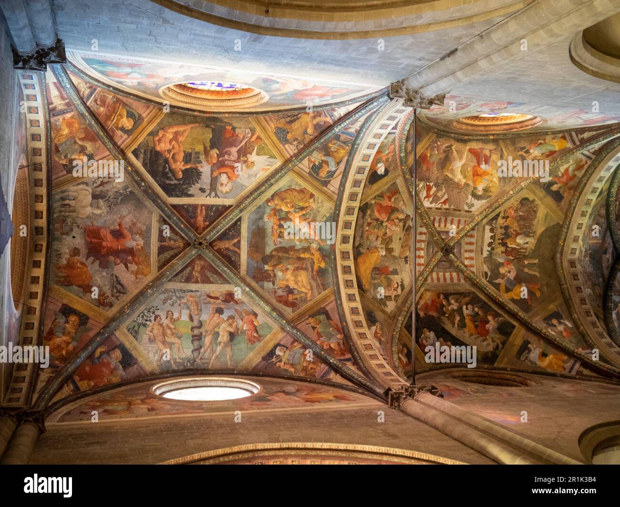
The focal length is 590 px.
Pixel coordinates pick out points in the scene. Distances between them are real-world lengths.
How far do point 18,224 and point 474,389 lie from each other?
9.19m

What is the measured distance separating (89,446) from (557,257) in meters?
11.3

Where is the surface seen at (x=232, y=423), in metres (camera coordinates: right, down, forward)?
(-1.18, 2.62, 9.13)

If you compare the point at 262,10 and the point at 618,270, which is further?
the point at 618,270

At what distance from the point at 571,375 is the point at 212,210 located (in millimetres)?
8603

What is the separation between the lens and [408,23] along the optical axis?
286 inches

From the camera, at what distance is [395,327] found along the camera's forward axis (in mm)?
12922

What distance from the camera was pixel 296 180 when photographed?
12.2m

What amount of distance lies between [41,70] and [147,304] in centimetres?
563

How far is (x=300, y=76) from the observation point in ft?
28.2

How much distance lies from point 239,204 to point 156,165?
1812 mm

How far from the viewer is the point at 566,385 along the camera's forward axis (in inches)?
492

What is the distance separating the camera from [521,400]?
1097cm

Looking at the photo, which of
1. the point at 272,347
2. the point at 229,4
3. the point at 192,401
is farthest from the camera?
the point at 272,347

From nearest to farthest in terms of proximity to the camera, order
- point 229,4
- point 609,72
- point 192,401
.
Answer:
point 229,4, point 609,72, point 192,401

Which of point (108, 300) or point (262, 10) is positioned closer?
point (262, 10)

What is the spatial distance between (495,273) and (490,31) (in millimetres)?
7940

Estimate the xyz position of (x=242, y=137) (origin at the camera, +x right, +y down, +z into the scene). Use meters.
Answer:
(-1.30, -2.26, 11.56)

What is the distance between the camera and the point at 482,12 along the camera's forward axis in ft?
23.1

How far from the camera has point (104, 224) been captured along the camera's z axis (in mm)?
11641

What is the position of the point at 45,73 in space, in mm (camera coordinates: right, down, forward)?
(-3758, -2560, 8430)

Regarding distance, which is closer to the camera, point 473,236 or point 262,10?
point 262,10

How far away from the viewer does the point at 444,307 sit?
1370 centimetres
